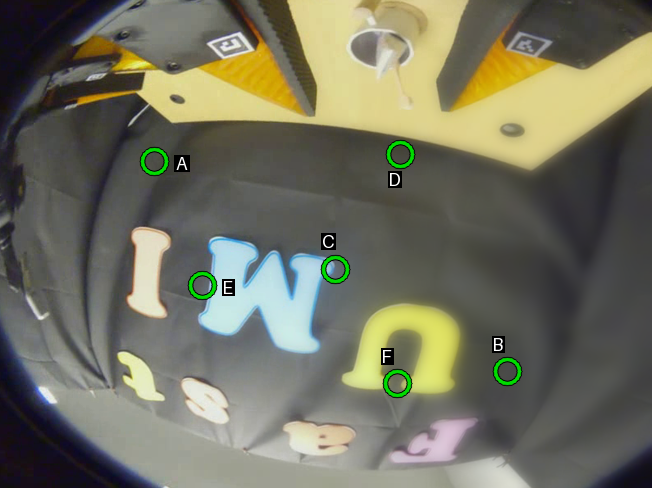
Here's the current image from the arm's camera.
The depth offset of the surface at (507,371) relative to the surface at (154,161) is -12.6 centimetres.
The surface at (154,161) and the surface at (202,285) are 59.4 centimetres apart.
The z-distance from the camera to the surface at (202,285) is 83.1 centimetres.
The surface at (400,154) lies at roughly 78.9 centimetres from the camera.
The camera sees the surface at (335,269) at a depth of 81.5 centimetres.
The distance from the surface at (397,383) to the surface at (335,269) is 53.2 centimetres.
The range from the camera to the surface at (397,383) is 80.7 centimetres.
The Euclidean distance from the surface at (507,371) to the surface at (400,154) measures 102.4 centimetres.
